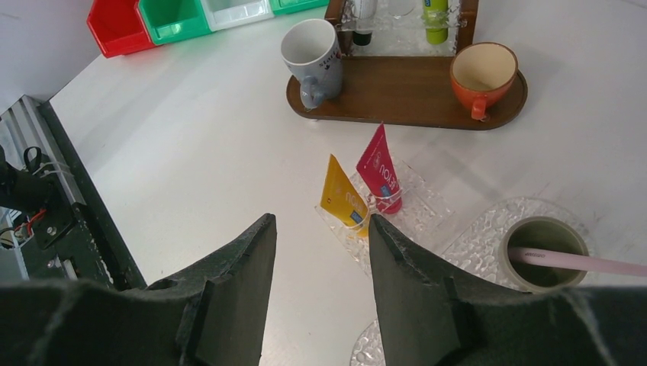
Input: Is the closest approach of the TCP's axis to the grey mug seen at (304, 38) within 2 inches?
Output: no
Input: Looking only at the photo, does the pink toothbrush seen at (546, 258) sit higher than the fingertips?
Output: no
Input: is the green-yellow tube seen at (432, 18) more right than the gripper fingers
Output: yes
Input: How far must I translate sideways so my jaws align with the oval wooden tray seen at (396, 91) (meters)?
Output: right: 0.093 meters
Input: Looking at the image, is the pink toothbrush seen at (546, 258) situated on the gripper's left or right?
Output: right
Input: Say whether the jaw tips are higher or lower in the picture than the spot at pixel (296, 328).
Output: higher
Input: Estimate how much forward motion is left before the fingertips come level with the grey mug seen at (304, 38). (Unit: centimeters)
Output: 30.7 centimeters
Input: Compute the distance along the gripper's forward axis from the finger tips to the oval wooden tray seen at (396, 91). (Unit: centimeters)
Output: 28.0 centimeters
